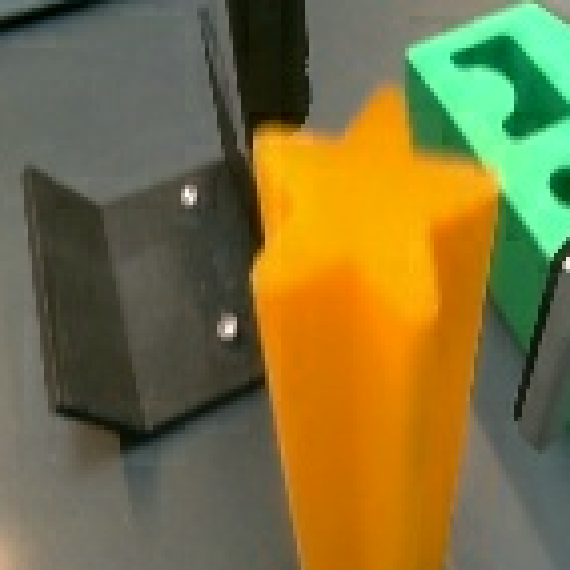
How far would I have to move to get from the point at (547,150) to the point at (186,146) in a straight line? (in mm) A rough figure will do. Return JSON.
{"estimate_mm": 207}

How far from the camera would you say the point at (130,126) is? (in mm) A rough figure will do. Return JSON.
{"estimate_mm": 402}

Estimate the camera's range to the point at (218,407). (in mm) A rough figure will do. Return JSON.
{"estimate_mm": 287}

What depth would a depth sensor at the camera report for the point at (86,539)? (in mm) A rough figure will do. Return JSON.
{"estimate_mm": 261}

